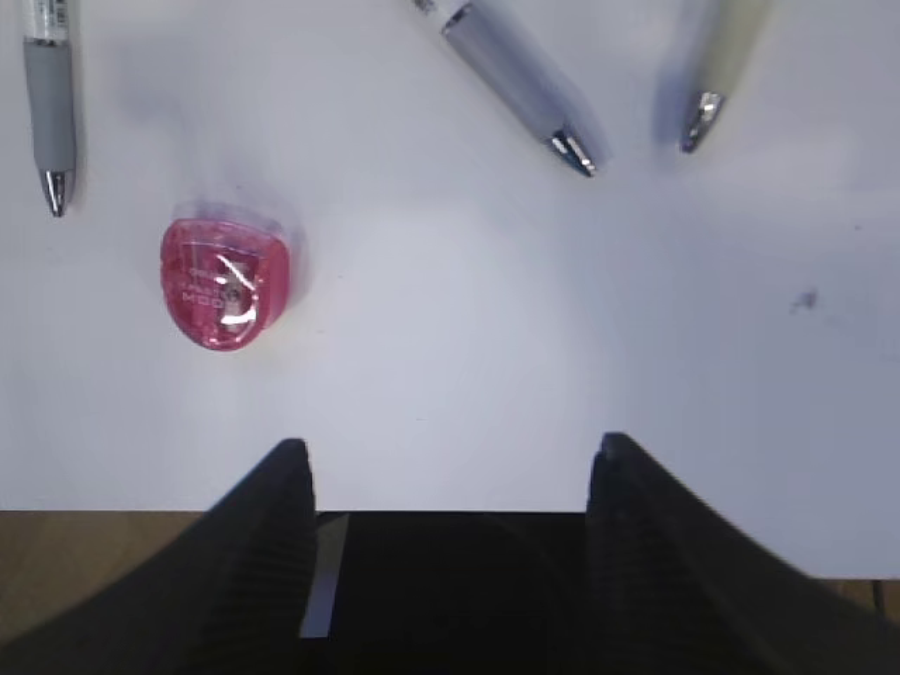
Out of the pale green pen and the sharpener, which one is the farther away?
The sharpener.
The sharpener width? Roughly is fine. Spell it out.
Four centimetres.
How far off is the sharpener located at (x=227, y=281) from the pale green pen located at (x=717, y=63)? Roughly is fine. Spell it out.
Fifteen centimetres.
